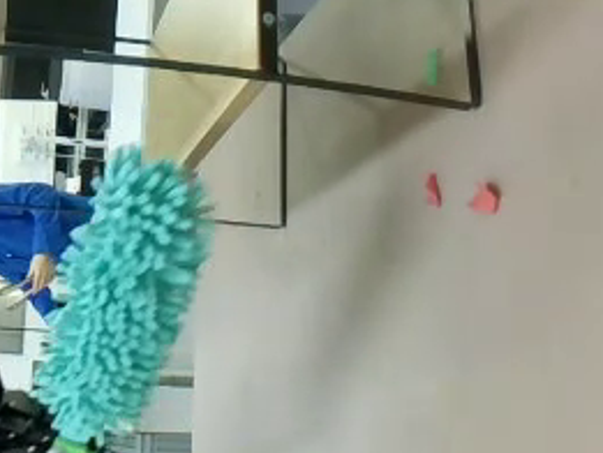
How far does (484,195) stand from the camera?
55.5cm

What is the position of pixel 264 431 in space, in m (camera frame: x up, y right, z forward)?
(-0.234, -0.040, 0.936)

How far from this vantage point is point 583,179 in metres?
0.46

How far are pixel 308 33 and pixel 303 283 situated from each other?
275mm

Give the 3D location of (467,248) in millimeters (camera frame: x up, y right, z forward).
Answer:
(-14, 116, 571)

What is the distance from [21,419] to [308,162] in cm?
39.8

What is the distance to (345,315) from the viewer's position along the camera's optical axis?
2.485 feet

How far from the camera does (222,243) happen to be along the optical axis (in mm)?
1168

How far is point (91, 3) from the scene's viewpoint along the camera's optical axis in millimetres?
4945

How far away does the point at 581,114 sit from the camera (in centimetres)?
46.0

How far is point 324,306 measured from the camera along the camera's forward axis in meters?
0.81

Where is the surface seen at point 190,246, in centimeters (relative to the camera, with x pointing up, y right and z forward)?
(-1.5, -8.4, 62.6)

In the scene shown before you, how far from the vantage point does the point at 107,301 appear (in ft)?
2.05

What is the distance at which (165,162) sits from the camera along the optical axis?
60.7cm
